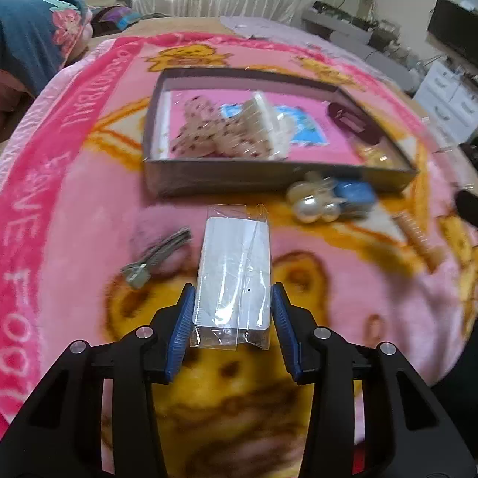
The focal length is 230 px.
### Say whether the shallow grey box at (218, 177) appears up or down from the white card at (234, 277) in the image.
up

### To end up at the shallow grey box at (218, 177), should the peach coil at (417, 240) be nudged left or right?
left

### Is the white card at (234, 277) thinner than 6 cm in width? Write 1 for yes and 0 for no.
1

